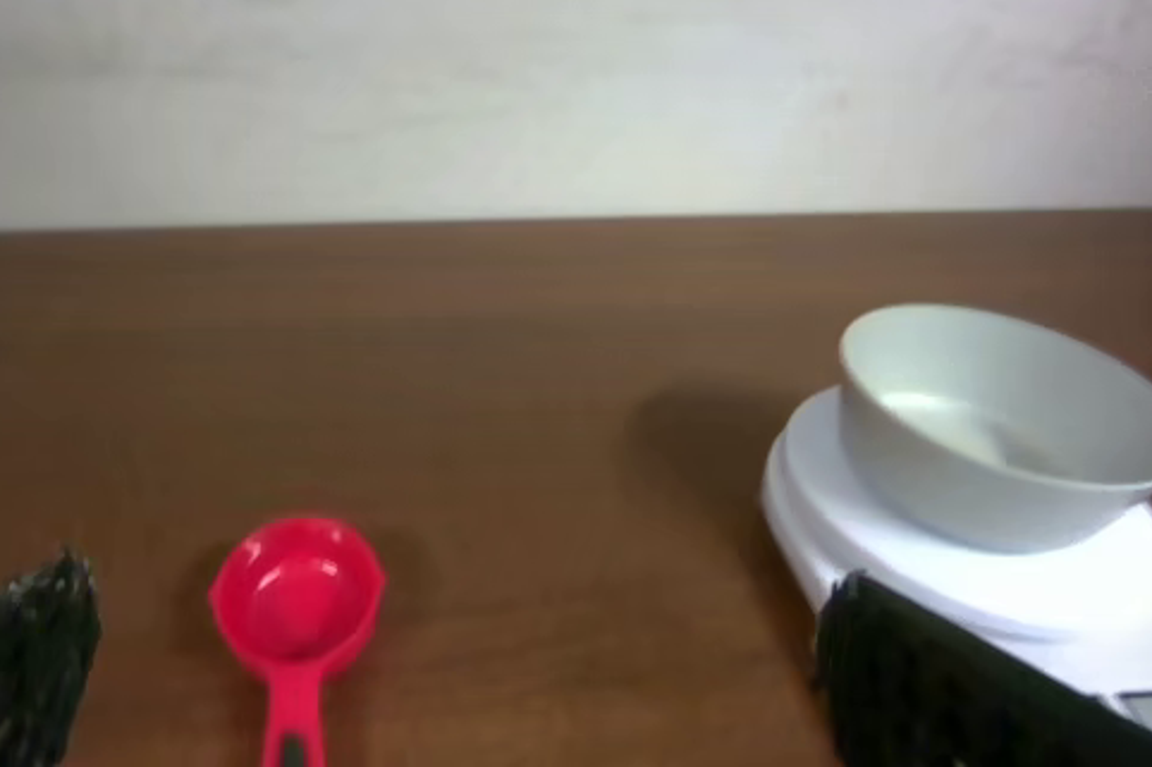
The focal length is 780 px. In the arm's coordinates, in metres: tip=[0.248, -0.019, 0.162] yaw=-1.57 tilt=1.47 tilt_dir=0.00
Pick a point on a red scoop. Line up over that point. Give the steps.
Red scoop: pixel (297, 586)
Going straight down, the gripper lands: below the image
Error right in the image ≈ -0.062 m
Error up in the image ≈ 0.137 m
Image right, in the arm's axes = (cos(yaw), sin(yaw)) = (cos(-1.57), sin(-1.57)) = (0.001, -1.000)
Image up, in the arm's axes = (-sin(yaw), cos(yaw)) = (1.000, 0.001)
Move = error right × image right + error up × image up = -0.062 × (0.001, -1.000) + 0.137 × (1.000, 0.001) = (0.137, 0.062) m
New position = tip + move = (0.248, -0.019) + (0.137, 0.062) = (0.385, 0.043) m
Length of the move = √(0.137² + 0.062²) = 0.150 m
Lined up before moving (within 0.02 m)? 0.150 ≥ 0.02, so no
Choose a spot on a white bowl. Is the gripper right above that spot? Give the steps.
White bowl: pixel (1014, 436)
Going straight down, the gripper lands: below the image
Error right in the image ≈ 0.244 m
Error up in the image ≈ 0.205 m
Image right, in the arm's axes = (cos(yaw), sin(yaw)) = (cos(-1.57), sin(-1.57)) = (0.001, -1.000)
Image up, in the arm's axes = (-sin(yaw), cos(yaw)) = (1.000, 0.001)
Move = error right × image right + error up × image up = 0.244 × (0.001, -1.000) + 0.205 × (1.000, 0.001) = (0.205, -0.244) m
New position = tip + move = (0.248, -0.019) + (0.205, -0.244) = (0.453, -0.263) m
Length of the move = √(0.205² + (-0.244)²) = 0.319 m
Lined up (within 0.02 m)? 0.319 ≥ 0.02, so no
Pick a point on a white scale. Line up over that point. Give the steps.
White scale: pixel (1100, 610)
Going straight down, the gripper lands: below the image
Error right in the image ≈ 0.227 m
Error up in the image ≈ 0.119 m
Image right, in the arm's axes = (cos(yaw), sin(yaw)) = (cos(-1.57), sin(-1.57)) = (0.001, -1.000)
Image up, in the arm's axes = (-sin(yaw), cos(yaw)) = (1.000, 0.001)
Move = error right × image right + error up × image up = 0.227 × (0.001, -1.000) + 0.119 × (1.000, 0.001) = (0.119, -0.227) m
New position = tip + move = (0.248, -0.019) + (0.119, -0.227) = (0.367, -0.246) m
Length of the move = √(0.119² + (-0.227)²) = 0.256 m
Lined up before moving (within 0.02 m)? 0.256 ≥ 0.02, so no
